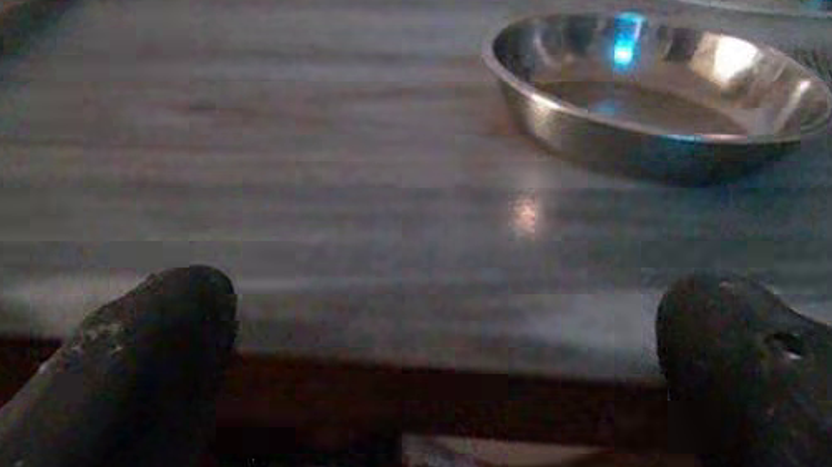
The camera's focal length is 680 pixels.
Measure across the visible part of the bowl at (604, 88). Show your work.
True size ≈ 11.6 cm
Edges: (485, 62), (811, 134)
Apparent size = √((811 - 485)² + (134 - 62)²) = 334 px
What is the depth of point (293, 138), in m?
0.25
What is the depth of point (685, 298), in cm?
9.9
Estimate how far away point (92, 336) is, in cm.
7.5
